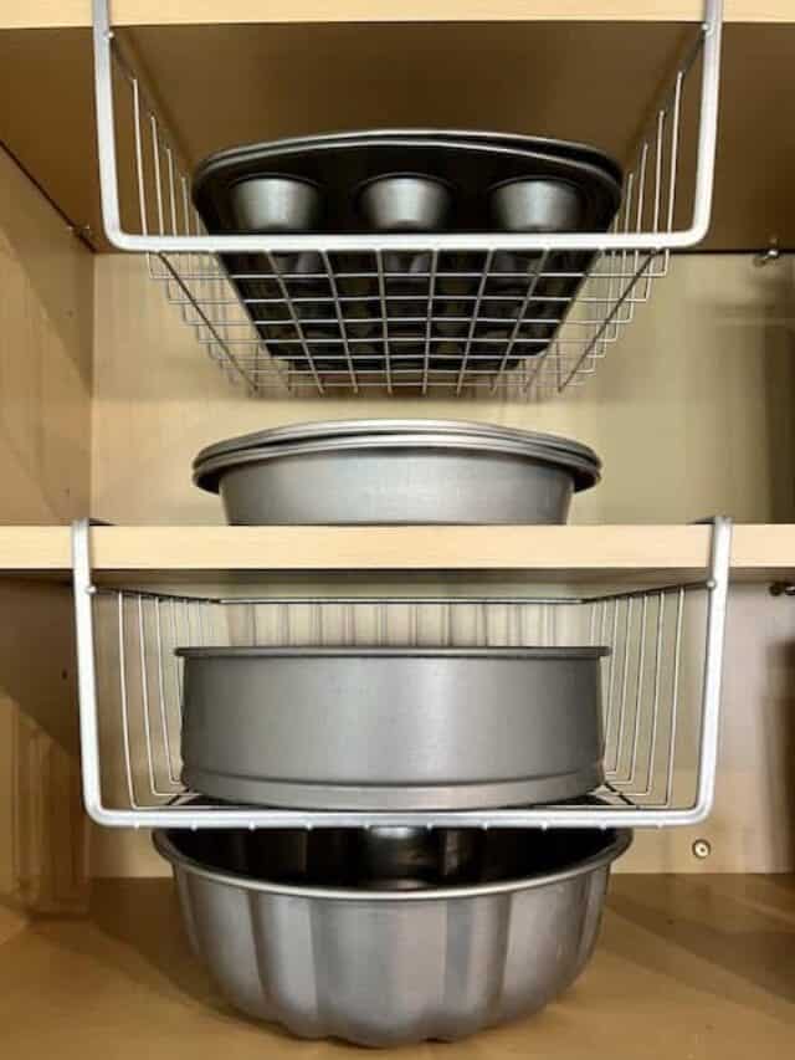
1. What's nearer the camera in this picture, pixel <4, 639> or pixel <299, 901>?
Pixel <299, 901>.
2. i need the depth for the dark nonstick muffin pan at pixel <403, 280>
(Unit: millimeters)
Approximately 856 mm.
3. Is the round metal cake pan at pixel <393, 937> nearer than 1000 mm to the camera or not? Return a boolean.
True
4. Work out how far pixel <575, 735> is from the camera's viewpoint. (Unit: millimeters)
Approximately 807 mm.
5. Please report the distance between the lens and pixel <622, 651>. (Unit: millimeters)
Approximately 1088 mm.
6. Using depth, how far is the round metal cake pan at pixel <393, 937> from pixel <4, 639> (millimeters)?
Approximately 312 mm.
